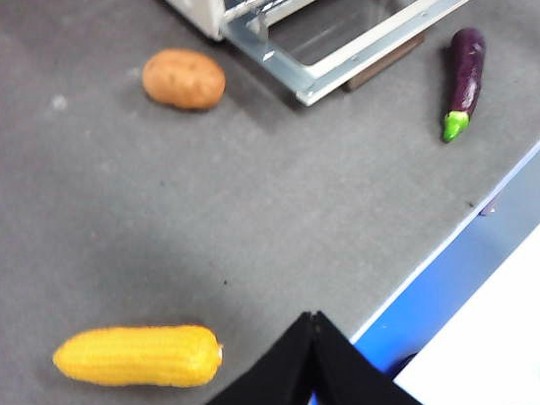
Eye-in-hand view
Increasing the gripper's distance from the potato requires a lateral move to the right.
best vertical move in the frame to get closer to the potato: up
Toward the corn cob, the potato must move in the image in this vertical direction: down.
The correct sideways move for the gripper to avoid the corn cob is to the right.
